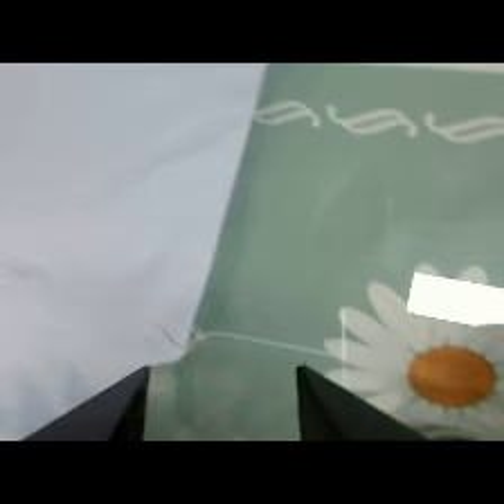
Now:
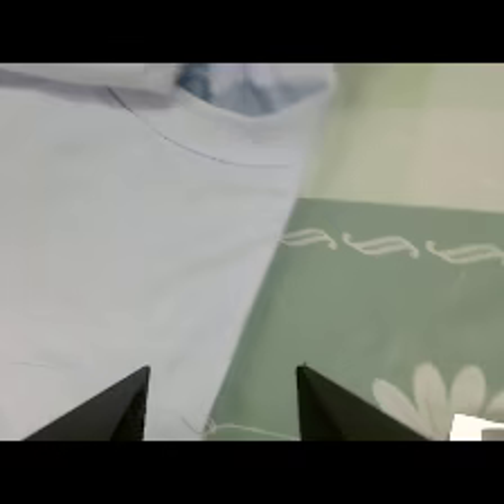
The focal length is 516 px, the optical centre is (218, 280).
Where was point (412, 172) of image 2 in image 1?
out of view
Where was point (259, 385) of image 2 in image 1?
[244, 285]
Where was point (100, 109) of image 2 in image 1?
out of view
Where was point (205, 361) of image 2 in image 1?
[185, 263]
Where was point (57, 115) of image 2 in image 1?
out of view
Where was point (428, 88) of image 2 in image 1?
out of view
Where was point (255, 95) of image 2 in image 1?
out of view
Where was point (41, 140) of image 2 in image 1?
out of view
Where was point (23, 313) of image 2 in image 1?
out of view
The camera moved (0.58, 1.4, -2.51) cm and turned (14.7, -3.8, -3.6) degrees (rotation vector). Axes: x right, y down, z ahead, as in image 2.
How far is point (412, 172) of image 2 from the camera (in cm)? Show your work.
Same point in image 1: out of view, so can't triangulate
Depth ≈ 21.5 cm
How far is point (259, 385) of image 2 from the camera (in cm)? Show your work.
Same point in image 1: (244, 285)
Lens distortion: small
Corrected for the turn = (244, 285) rotated by (-14.7, 3.8, 3.6) degrees = (276, 424)
Shift in y = 424 - 385 = 39 px
Pixels from centre = 424 - 280 = 144 px
Depth = (focal length × move down - pixels from centre × move ahead) / shift = (516 × 1.4 - 144 × (-2.51)) / 39 = (722.4 - (-361.44)) / 39 = 1083.84 / 39 = 27.8 cm
